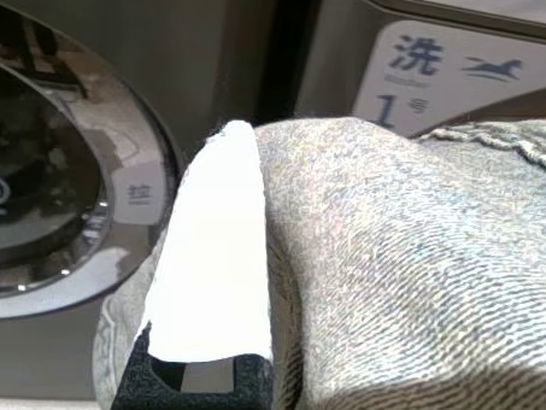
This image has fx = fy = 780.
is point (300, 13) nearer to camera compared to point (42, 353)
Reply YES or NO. YES
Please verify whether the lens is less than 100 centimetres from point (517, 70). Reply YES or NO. YES
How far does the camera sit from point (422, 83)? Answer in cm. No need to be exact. roughly 63 centimetres
